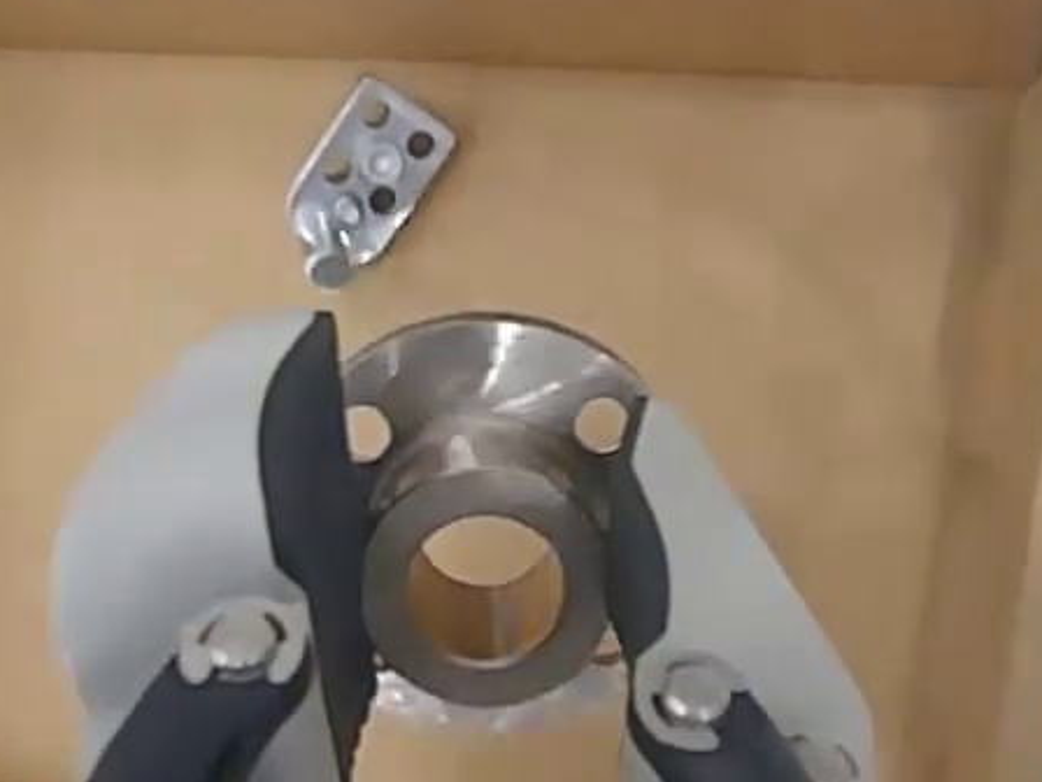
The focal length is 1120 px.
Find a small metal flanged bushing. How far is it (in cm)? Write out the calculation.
Pixel: (498, 420)
Edge pixels: (486, 314), (522, 703)
Apparent size = √((522 − 486)² + (703 − 314)²) = 391 px
True size ≈ 4.7 cm
Depth = focal length × true size / apparent size = 1120 × 4.7 / 391 = 13.5 cm
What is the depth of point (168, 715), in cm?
8.9
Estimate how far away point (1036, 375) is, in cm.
16.4
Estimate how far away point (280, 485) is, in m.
0.112
